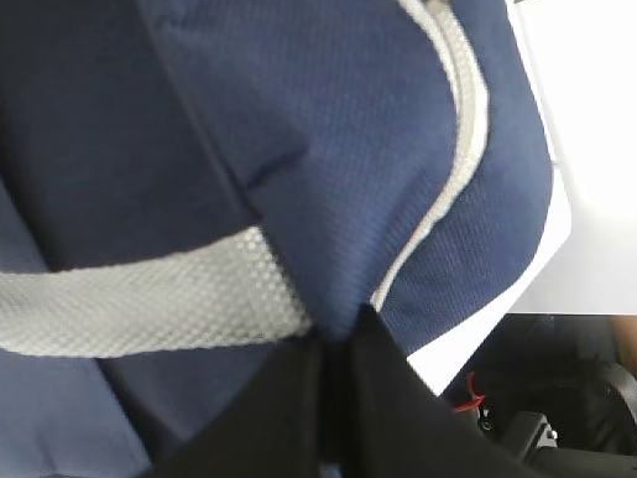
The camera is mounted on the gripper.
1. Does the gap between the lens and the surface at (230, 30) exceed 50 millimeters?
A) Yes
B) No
A)
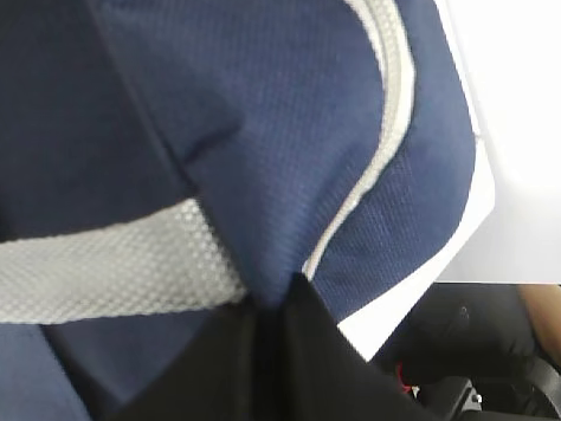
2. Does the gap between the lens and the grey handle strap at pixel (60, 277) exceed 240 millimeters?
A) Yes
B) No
B)
